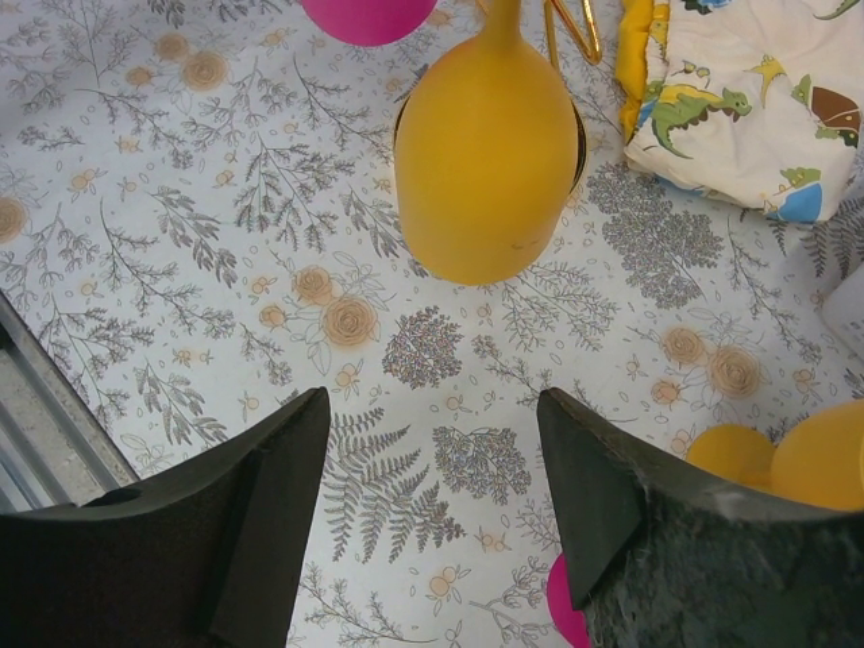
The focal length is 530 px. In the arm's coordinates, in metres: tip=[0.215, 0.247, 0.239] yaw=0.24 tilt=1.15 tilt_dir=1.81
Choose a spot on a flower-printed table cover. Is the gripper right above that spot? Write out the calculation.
Flower-printed table cover: pixel (205, 259)
Spot straight below the gripper: (436, 447)
Gap right in the image ≈ -0.178 m
Gap up in the image ≈ 0.141 m
Image right, in the arm's axes = (cos(yaw), sin(yaw)) = (cos(0.24), sin(0.24)) = (0.971, 0.238)
Image up, in the arm's axes = (-sin(yaw), cos(yaw)) = (-0.238, 0.971)
Move = gap right · image right + gap up · image up = -0.178 · (0.971, 0.238) + 0.141 · (-0.238, 0.971) = (-0.206, 0.095) m
Goal = tip + move = (0.215, 0.247) + (-0.206, 0.095) = (0.009, 0.342) m
Length of the move = √((-0.206)² + 0.095²) = 0.227 m
Lined up (within 0.02 m)? 0.227 ≥ 0.02, so no
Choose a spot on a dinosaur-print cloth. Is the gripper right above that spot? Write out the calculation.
Dinosaur-print cloth: pixel (743, 115)
Spot straight below the gripper: (436, 447)
Gap right in the image ≈ 0.223 m
Gap up in the image ≈ 0.232 m
Image right, in the arm's axes = (cos(yaw), sin(yaw)) = (cos(0.24), sin(0.24)) = (0.971, 0.238)
Image up, in the arm's axes = (-sin(yaw), cos(yaw)) = (-0.238, 0.971)
Move = gap right · image right + gap up · image up = 0.223 · (0.971, 0.238) + 0.232 · (-0.238, 0.971) = (0.161, 0.278) m
Goal = tip + move = (0.215, 0.247) + (0.161, 0.278) = (0.376, 0.525) m
Length of the move = √(0.161² + 0.278²) = 0.321 m
Lined up (within 0.02 m)? 0.321 ≥ 0.02, so no
